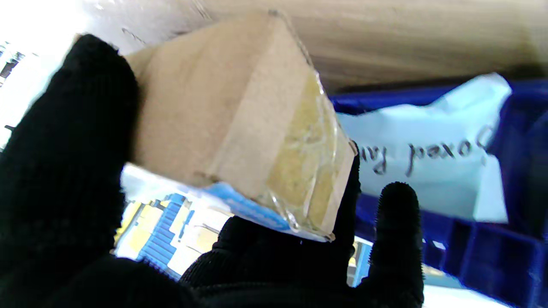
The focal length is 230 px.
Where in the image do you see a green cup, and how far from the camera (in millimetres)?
I'd need a view that shows the green cup, and this one doesn't.

Is pixel column 521, row 220 in excess of 90 mm from the lens?
yes

Which of these is closer to the viewer: pixel column 508, row 296 or pixel column 523, row 111?
Pixel column 508, row 296 is closer to the camera.

Looking at this photo, what's the depth of the handwritten paper label at column 424, row 150?
That's 187 mm.

